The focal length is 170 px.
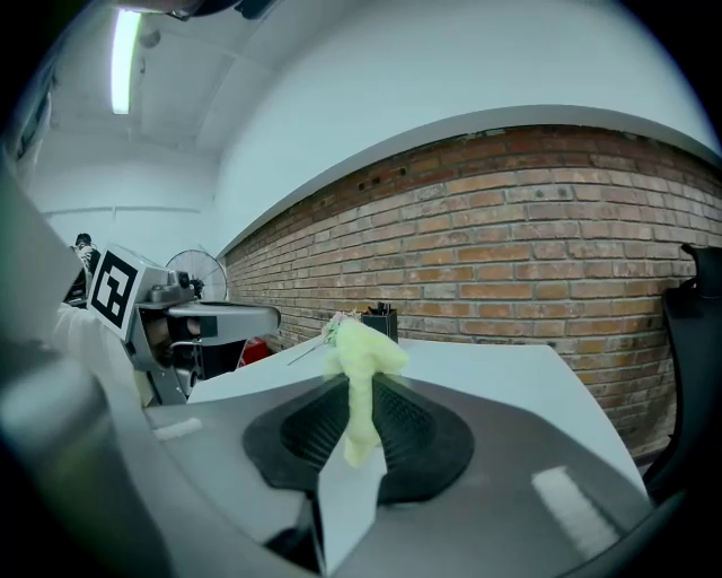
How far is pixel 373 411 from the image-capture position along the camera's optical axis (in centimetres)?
9.8

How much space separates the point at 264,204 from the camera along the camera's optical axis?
953 millimetres

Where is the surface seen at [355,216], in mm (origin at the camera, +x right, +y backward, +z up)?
(-23, -739, 334)

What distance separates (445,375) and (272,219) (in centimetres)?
139.1

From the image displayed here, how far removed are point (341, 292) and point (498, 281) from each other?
652 millimetres

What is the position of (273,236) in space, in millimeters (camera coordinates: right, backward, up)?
(-652, -1168, 398)

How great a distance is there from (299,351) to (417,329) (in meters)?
0.440

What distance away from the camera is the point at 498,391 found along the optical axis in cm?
25.9

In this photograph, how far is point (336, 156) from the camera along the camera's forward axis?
0.591 m

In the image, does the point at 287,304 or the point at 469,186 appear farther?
the point at 287,304

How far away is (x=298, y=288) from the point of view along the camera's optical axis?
3.402 ft

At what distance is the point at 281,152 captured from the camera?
31.97 inches

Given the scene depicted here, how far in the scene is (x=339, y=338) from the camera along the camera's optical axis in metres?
0.113

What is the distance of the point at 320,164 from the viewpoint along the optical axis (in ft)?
2.111

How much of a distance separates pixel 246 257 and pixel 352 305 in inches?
54.40

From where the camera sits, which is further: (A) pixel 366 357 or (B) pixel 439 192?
(B) pixel 439 192

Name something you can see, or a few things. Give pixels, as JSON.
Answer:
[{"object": "red brick wall", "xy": [542, 243]}]

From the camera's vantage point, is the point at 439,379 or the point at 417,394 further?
the point at 439,379
